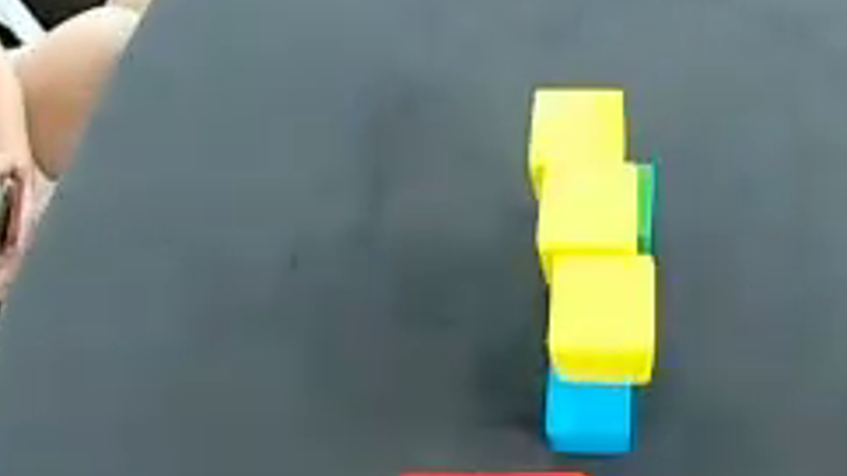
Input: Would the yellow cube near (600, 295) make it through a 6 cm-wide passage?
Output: Yes
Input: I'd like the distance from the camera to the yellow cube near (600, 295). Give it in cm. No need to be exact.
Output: 21 cm
